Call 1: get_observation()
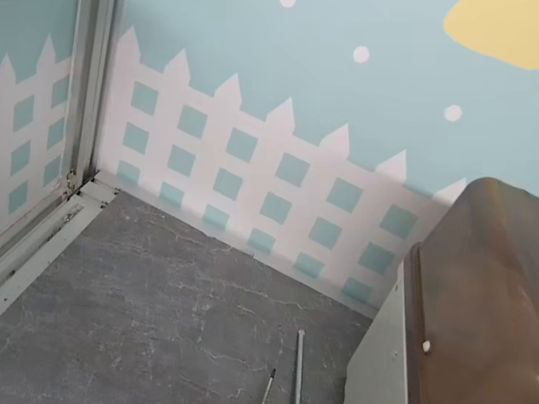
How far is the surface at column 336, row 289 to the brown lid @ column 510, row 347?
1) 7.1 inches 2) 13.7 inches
2)

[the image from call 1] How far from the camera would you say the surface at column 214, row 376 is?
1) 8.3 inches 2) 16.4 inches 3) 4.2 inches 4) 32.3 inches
2)

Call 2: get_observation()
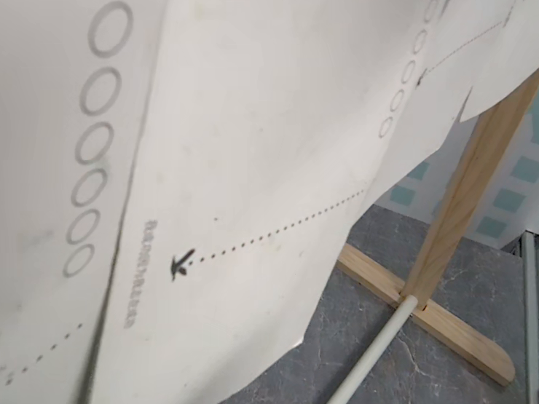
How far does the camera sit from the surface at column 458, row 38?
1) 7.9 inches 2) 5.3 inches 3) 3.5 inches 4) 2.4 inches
1)

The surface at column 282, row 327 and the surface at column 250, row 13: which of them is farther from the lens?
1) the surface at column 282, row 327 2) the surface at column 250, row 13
1)

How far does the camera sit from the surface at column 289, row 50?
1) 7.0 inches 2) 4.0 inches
2)

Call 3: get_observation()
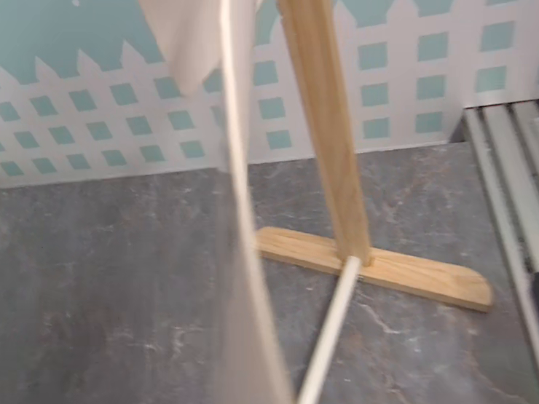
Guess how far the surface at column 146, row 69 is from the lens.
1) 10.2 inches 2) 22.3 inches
2)

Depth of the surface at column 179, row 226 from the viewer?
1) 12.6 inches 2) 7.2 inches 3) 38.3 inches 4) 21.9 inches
4)

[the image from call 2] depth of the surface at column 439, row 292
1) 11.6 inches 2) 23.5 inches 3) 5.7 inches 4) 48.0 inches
2)

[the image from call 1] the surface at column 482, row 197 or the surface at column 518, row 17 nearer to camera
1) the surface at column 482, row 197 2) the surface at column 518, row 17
1)

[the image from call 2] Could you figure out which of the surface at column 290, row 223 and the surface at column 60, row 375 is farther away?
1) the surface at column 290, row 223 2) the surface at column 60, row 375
1)

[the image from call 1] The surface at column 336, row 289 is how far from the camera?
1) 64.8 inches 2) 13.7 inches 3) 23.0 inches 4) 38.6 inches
3)

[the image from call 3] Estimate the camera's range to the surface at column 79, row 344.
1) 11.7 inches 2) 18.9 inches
2)

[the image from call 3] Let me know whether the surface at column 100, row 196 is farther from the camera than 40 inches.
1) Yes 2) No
2)

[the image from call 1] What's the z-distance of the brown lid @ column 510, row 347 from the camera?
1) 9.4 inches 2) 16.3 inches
1)

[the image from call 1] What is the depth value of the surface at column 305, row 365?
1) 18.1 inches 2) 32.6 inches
1)

